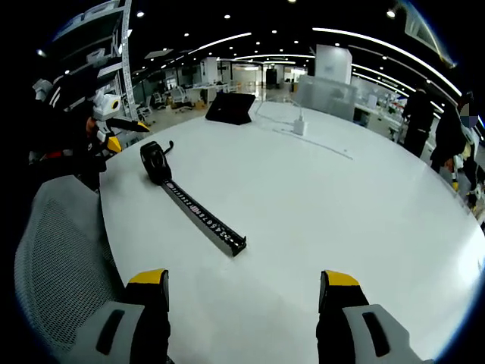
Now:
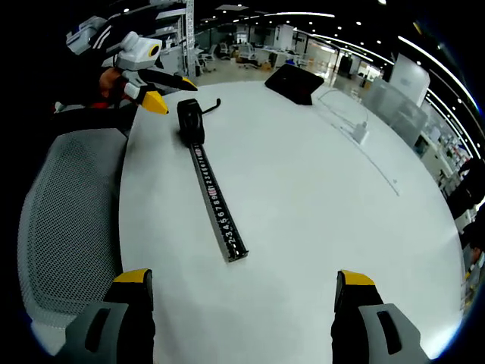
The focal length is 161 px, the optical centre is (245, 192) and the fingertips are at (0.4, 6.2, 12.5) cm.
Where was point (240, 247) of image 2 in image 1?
[237, 239]
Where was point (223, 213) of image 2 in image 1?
[211, 220]
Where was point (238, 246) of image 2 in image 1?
[235, 239]
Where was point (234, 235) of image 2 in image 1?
[228, 232]
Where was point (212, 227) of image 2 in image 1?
[206, 236]
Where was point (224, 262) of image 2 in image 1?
[227, 257]
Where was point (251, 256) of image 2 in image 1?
[250, 244]
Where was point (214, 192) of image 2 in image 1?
[197, 209]
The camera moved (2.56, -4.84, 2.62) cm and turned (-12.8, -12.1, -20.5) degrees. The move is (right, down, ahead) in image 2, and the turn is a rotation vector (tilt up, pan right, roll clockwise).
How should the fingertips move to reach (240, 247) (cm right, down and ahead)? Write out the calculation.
In image 1: (237, 239)
Lens distortion: small
Without the rotation = (237, 239) rotated by (12.8, 12.1, 20.5) degrees = (261, 203)
Disparity in y = 203 - 247 = -44 px
Pixels from centre = 203 - 192 = 11 px
Depth = (focal length · move down - pixels from centre · move ahead) / disparity = (161 · (-4.84) - 11 · 2.62) / (-44) = (-779.24 - 28.82) / (-44) = -808.06 / (-44) = 18.4 cm
Right of the camera ≈ -0.6 cm
Down from the camera ≈ 6.5 cm
From the fingertips = (right, down, depth) - fingertips = (-0.6, 6.5, 18.4) - (0.4, 6.2, 12.5) = (-1.0, 0.3, 5.9) cm
Would the fingertips close on that exact spot? no
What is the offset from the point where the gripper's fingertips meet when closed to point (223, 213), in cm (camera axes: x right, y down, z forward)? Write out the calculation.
In image 1: (211, 220)
Lens distortion: small
Without the rotation = (211, 220) rotated by (12.8, 12.1, 20.5) degrees = (244, 177)
Disparity in y = 177 - 213 = -36 px
Pixels from centre = 177 - 192 = -15 px
Depth = (focal length · move down - pixels from centre · move ahead) / disparity = (161 · (-4.84) - (-15) · 2.62) / (-36) = (-779.24 - (-39.3)) / (-36) = -739.94 / (-36) = 20.6 cm
Right of the camera = (x - centre x) · depth / focal length = (223 - 245) · 20.6 / 161 = -2.8 cm
Down from the camera = (y - centre y) · depth / focal length = (213 - 192) · 20.6 / 161 = 2.7 cm
From the fingertips = (right, down, depth) - fingertips = (-2.8, 2.7, 20.6) - (0.4, 6.2, 12.5) = (-3.2, -3.5, 8.1) cm
Would the fingertips close on that exact spot? no
